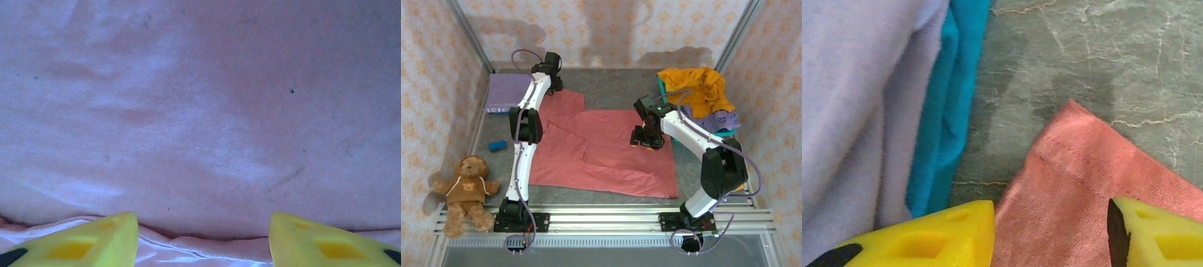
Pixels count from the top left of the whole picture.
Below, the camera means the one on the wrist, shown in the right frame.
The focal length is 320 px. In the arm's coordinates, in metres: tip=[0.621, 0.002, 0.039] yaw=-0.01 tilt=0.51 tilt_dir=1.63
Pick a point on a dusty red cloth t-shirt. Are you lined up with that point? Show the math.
Dusty red cloth t-shirt: at (1064, 168)
Going straight down, the gripper lands at: (1050, 200)
Error right in the image ≈ 0.005 m
Error up in the image ≈ 0.011 m
Image right, in the arm's axes = (cos(yaw), sin(yaw)) = (cos(-0.01), sin(-0.01)) = (1.000, -0.010)
Image up, in the arm's axes = (-sin(yaw), cos(yaw)) = (0.010, 1.000)
Move = error right × image right + error up × image up = 0.005 × (1.000, -0.010) + 0.011 × (0.010, 1.000) = (0.005, 0.011) m
Target = tip + move = (0.621, 0.002) + (0.005, 0.011) = (0.626, 0.013) m
Length of the move = √(0.005² + 0.011²) = 0.012 m
Lined up (within 0.02 m)? 0.012 < 0.02, so yes
